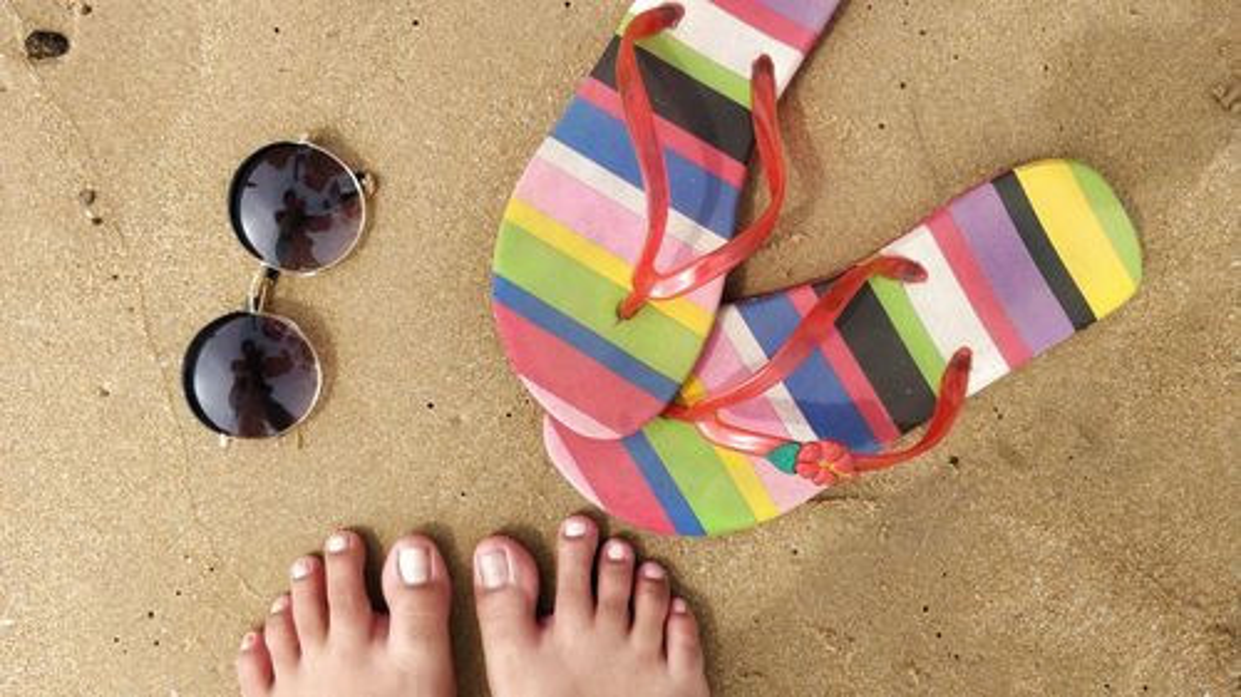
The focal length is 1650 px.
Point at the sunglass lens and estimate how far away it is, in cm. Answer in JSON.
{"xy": [251, 375], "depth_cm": 69.9}
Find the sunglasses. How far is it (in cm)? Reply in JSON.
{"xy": [284, 239], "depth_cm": 69.5}
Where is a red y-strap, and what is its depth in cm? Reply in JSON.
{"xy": [792, 355], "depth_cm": 67.3}
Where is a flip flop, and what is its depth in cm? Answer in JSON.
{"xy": [867, 355], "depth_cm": 69.7}
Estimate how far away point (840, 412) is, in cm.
70.2
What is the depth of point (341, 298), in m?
0.71
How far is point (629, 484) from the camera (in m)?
0.71
